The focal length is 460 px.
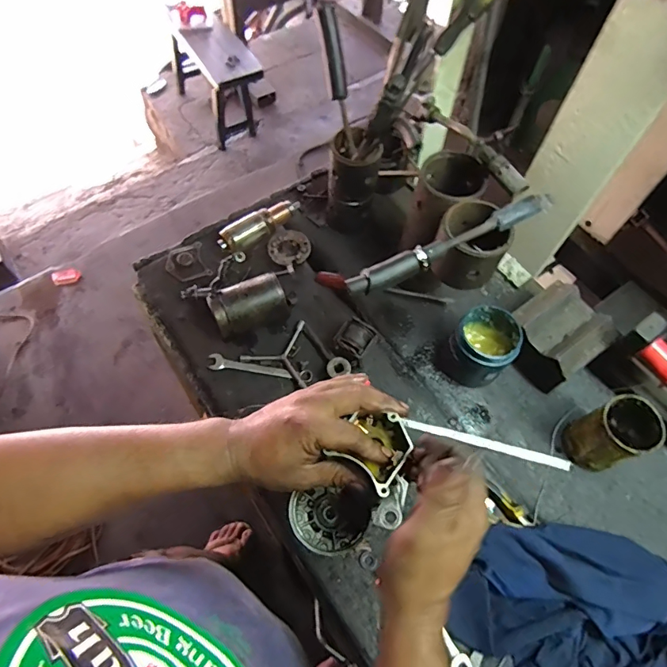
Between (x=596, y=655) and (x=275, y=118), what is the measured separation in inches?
105.96

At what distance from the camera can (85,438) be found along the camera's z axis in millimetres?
403

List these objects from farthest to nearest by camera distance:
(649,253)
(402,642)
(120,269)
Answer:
1. (120,269)
2. (649,253)
3. (402,642)

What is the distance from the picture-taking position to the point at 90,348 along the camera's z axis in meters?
1.652

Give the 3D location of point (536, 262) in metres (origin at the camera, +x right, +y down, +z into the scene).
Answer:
(0.407, -0.143, 0.931)

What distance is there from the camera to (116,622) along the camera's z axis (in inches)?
11.08

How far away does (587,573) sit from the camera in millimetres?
554

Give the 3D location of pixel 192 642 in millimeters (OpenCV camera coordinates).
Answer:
(-94, 207, 310)

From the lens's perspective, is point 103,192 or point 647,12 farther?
point 103,192

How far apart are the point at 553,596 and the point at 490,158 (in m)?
0.546

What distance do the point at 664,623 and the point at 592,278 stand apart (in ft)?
3.067

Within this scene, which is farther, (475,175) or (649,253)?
(649,253)

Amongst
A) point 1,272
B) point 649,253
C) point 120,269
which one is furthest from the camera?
point 1,272

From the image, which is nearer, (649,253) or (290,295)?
(290,295)

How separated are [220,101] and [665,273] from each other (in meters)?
2.266

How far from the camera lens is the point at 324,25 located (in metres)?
0.636

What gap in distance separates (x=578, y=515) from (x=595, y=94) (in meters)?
0.608

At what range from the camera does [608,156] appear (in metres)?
0.719

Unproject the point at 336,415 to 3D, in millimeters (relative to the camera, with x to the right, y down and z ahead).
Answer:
(2, 75, 427)

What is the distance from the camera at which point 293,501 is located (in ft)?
1.487

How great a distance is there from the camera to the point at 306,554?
0.629m

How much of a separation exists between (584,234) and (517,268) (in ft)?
1.781

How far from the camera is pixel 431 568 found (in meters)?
0.328
